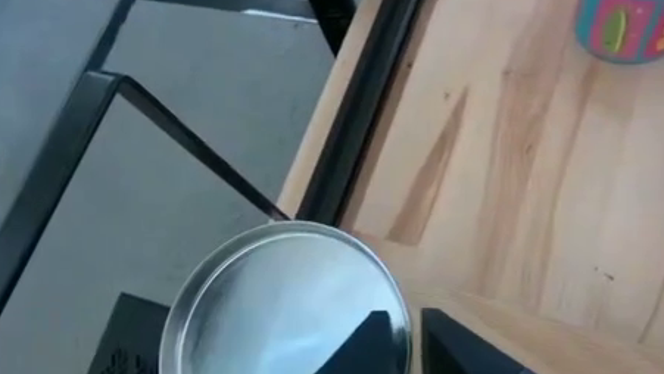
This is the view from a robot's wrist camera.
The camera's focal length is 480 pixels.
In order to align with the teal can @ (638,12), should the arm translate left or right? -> right
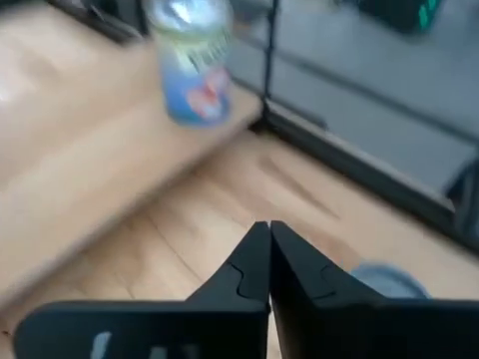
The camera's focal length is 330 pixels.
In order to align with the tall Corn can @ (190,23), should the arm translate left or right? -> left
